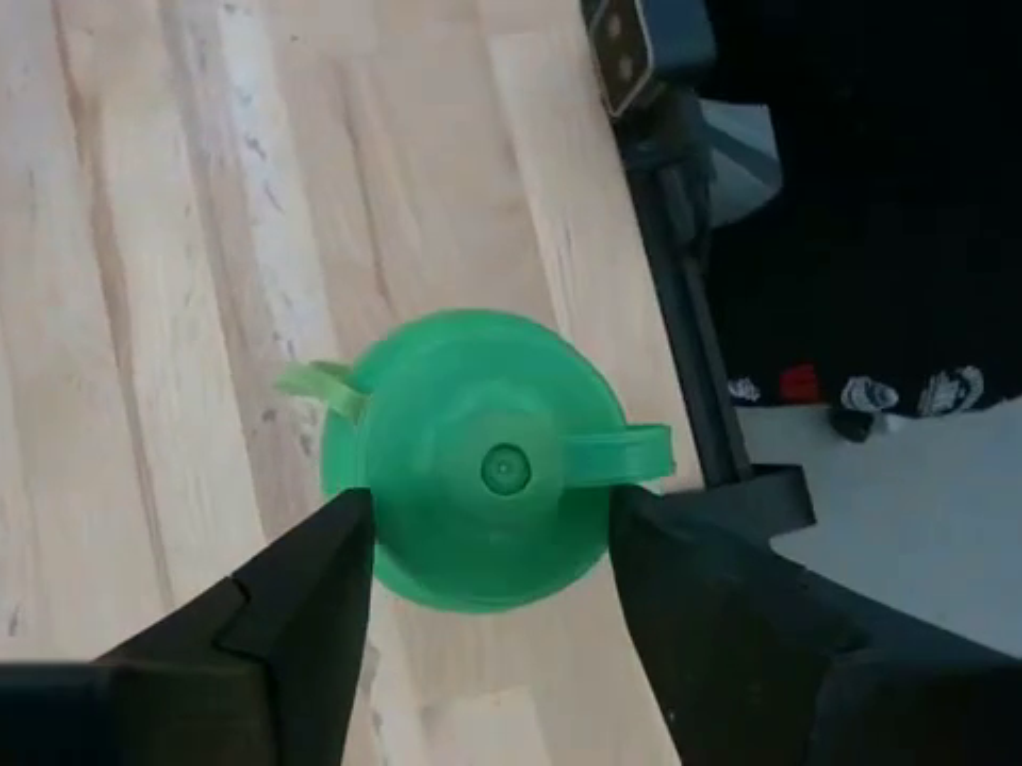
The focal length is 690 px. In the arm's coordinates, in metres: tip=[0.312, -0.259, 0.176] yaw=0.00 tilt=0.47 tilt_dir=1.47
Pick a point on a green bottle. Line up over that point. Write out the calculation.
Green bottle: at (473, 462)
Where the gripper would land: (490, 510)
Gap right in the picture ≈ -0.004 m
Gap up in the picture ≈ 0.008 m
Picture right, in the arm's axes = (cos(yaw), sin(yaw)) = (cos(0.00), sin(0.00)) = (1.000, 0.000)
Picture up, in the arm's axes = (-sin(yaw), cos(yaw)) = (0.000, 1.000)
Move = gap right × picture right + gap up × picture up = -0.004 × (1.000, 0.000) + 0.008 × (0.000, 1.000) = (-0.004, 0.008) m
Goal = tip + move = (0.312, -0.259) + (-0.004, 0.008) = (0.308, -0.251) m
Length of the move = √((-0.004)² + 0.008²) = 0.009 m
Lined up already (within 0.02 m)? 0.009 < 0.02, so yes
